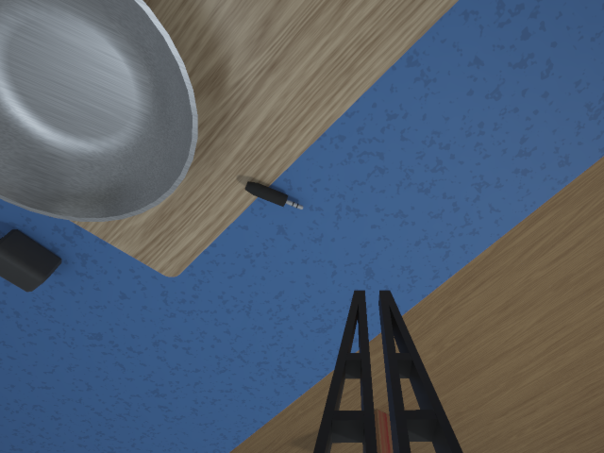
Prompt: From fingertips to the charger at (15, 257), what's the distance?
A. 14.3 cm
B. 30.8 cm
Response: B. 30.8 cm

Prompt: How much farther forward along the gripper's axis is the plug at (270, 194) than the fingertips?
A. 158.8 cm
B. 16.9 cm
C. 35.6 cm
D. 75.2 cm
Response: B. 16.9 cm

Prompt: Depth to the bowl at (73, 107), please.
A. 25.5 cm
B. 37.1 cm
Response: A. 25.5 cm

